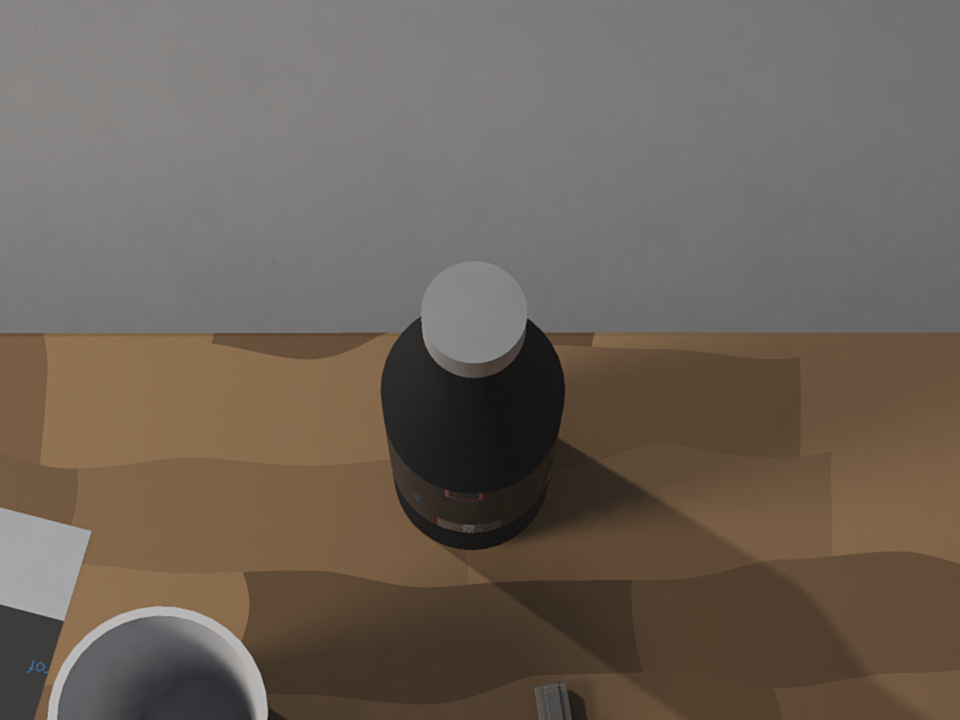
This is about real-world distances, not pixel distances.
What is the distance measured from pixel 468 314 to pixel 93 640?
19.2 cm

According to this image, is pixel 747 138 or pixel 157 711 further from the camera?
pixel 747 138

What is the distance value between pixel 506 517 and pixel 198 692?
13.8 centimetres

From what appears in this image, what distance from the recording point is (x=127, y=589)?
0.817m

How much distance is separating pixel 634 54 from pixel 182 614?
96.5cm

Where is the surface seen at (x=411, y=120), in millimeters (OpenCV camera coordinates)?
(-51, -177, 1583)

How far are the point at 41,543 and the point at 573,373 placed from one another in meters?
0.215

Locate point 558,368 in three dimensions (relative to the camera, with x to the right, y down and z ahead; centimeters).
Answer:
(2.5, 0.3, 69.2)

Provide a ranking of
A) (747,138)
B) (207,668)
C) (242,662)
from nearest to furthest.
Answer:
(242,662)
(207,668)
(747,138)

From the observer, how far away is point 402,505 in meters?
0.816

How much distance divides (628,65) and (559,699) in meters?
0.875

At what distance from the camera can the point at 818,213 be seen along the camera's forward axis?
1568 millimetres

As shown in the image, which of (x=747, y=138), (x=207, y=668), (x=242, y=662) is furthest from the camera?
(x=747, y=138)

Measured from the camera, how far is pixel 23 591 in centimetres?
81.6

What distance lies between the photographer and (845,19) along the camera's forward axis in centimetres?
160.6

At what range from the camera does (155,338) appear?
2.762ft

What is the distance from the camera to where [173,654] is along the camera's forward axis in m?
0.763

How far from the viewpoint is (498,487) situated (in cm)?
70.7

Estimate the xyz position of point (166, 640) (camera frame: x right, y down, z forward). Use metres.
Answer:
(-0.109, 0.097, 0.742)

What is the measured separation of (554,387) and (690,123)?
0.927 meters

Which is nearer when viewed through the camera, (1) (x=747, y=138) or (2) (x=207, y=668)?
(2) (x=207, y=668)

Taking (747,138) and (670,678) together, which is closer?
(670,678)

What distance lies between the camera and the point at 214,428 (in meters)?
0.833
